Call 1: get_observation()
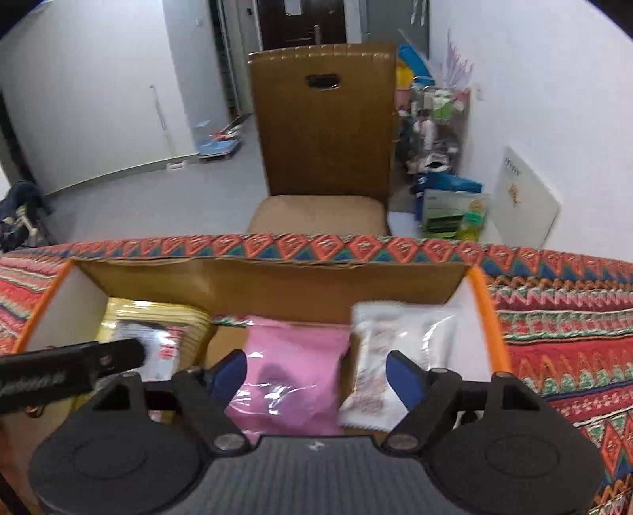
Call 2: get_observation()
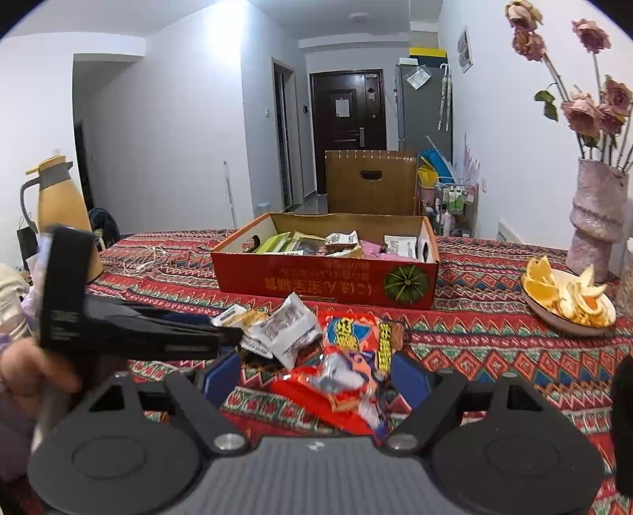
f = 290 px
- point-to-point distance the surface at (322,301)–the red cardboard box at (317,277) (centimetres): 3.7
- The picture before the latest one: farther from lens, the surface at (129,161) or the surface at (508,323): surface at (129,161)
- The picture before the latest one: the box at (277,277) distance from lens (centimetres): 17.8
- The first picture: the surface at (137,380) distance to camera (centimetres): 7.6
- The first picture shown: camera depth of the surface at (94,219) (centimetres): 187.9
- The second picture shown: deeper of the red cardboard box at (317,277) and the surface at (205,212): surface at (205,212)
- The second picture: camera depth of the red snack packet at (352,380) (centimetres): 22.6
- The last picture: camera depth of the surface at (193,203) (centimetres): 290.9
